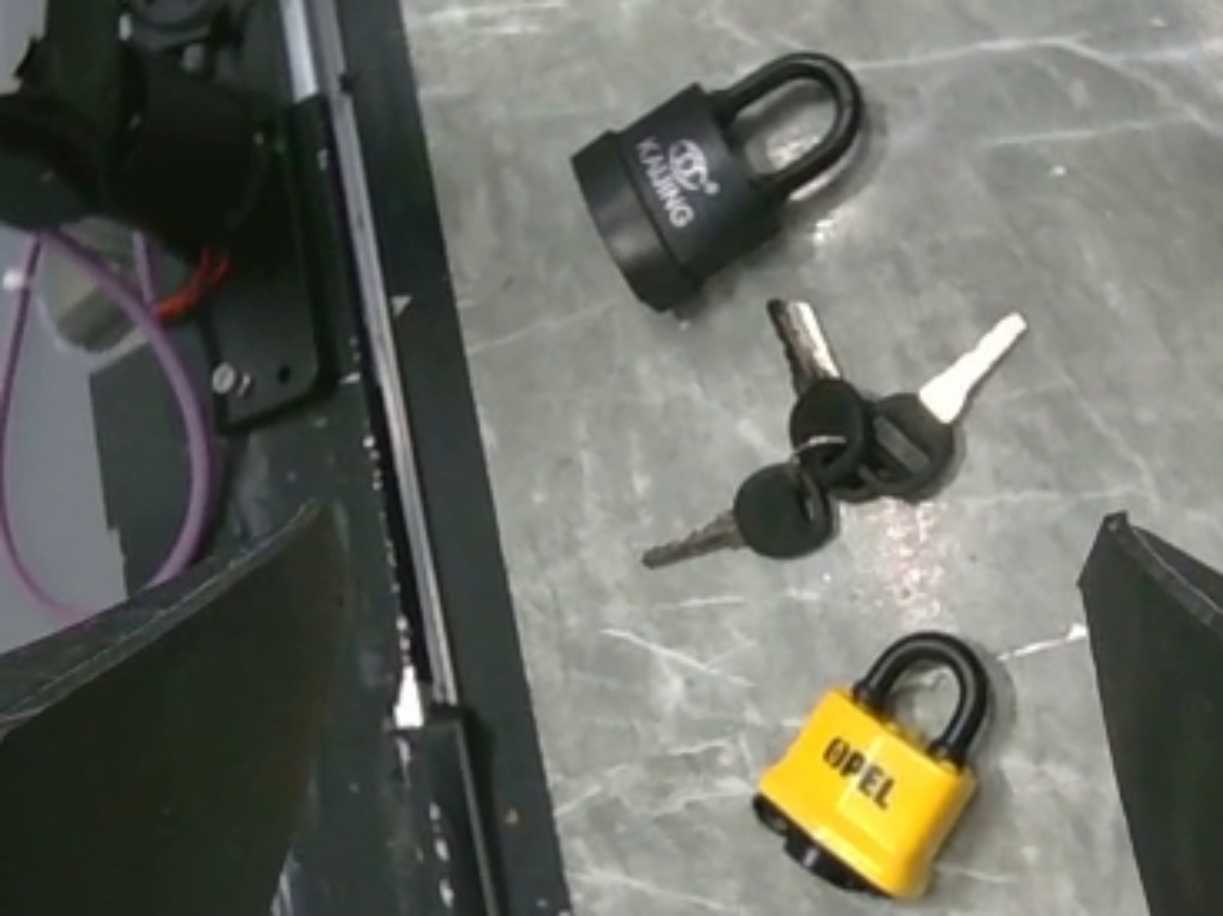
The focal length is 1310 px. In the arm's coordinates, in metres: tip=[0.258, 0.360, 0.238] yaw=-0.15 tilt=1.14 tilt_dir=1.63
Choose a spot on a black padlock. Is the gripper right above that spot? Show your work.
Black padlock: at (678, 198)
Where the gripper would land: (1087, 631)
Error right in the image ≈ -0.108 m
Error up in the image ≈ 0.127 m
Image right, in the arm's axes = (cos(yaw), sin(yaw)) = (cos(-0.15), sin(-0.15)) = (0.989, -0.149)
Image up, in the arm's axes = (-sin(yaw), cos(yaw)) = (0.149, 0.989)
Move = error right * image right + error up * image up = -0.108 * (0.989, -0.149) + 0.127 * (0.149, 0.989) = (-0.088, 0.142) m
Target = tip + move = (0.258, 0.360) + (-0.088, 0.142) = (0.170, 0.502) m
Length of the move = sqrt((-0.088)^2 + 0.142^2) = 0.167 m
Lined up (within 0.02 m)? 0.167 >= 0.02, so no
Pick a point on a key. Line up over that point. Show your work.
Key: at (781, 514)
Where the gripper would land: (1087, 631)
Error right in the image ≈ -0.085 m
Error up in the image ≈ 0.035 m
Image right, in the arm's axes = (cos(yaw), sin(yaw)) = (cos(-0.15), sin(-0.15)) = (0.989, -0.149)
Image up, in the arm's axes = (-sin(yaw), cos(yaw)) = (0.149, 0.989)
Move = error right * image right + error up * image up = -0.085 * (0.989, -0.149) + 0.035 * (0.149, 0.989) = (-0.079, 0.047) m
Target = tip + move = (0.258, 0.360) + (-0.079, 0.047) = (0.179, 0.407) m
Length of the move = sqrt((-0.079)^2 + 0.047^2) = 0.092 m
Already lined up (within 0.02 m)? 0.092 >= 0.02, so no
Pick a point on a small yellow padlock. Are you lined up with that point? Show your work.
Small yellow padlock: at (861, 804)
Where the gripper would land: (1087, 631)
Error right in the image ≈ -0.054 m
Error up in the image ≈ -0.044 m
Image right, in the arm's axes = (cos(yaw), sin(yaw)) = (cos(-0.15), sin(-0.15)) = (0.989, -0.149)
Image up, in the arm's axes = (-sin(yaw), cos(yaw)) = (0.149, 0.989)
Move = error right * image right + error up * image up = -0.054 * (0.989, -0.149) + (-0.044) * (0.149, 0.989) = (-0.060, -0.035) m
Target = tip + move = (0.258, 0.360) + (-0.060, -0.035) = (0.198, 0.325) m
Length of the move = sqrt((-0.060)^2 + (-0.035)^2) = 0.069 m
Lined up (within 0.02 m)? 0.069 >= 0.02, so no
